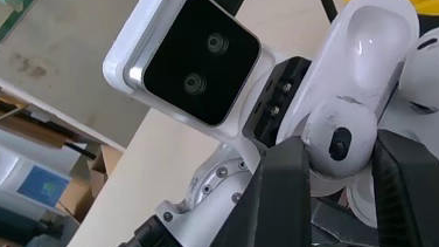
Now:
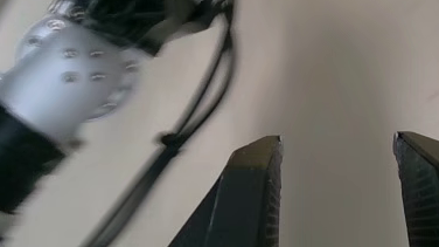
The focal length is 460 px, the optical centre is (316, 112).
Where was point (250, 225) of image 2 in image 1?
on the gripper
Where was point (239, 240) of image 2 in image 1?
on the gripper
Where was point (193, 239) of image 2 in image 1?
on the gripper
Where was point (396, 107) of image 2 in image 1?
out of view
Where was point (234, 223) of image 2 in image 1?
on the gripper
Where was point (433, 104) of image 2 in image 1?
out of view
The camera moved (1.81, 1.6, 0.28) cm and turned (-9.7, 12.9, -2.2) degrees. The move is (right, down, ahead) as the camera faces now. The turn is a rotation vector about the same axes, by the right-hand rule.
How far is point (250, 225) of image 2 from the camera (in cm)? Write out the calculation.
Match in image 1: it moves with the camera, so can't triangulate
Depth ~ 6.5 cm
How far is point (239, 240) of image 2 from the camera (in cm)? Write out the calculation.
Match in image 1: it moves with the camera, so can't triangulate
Depth ~ 6.3 cm
